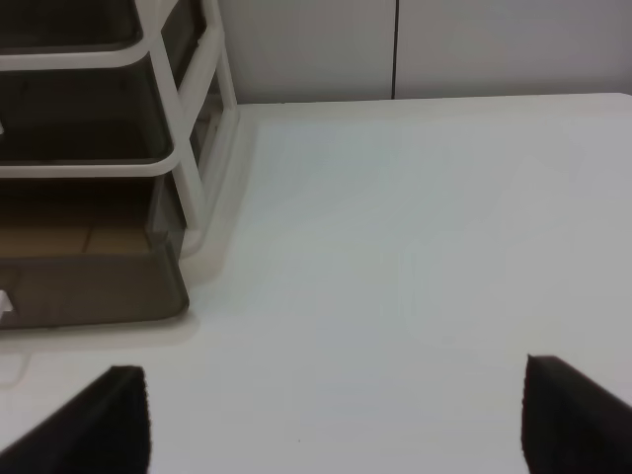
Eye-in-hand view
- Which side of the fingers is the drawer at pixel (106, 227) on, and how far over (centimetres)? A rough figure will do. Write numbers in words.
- left by sixteen centimetres
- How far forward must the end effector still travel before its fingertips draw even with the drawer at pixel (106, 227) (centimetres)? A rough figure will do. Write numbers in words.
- thirty-three centimetres
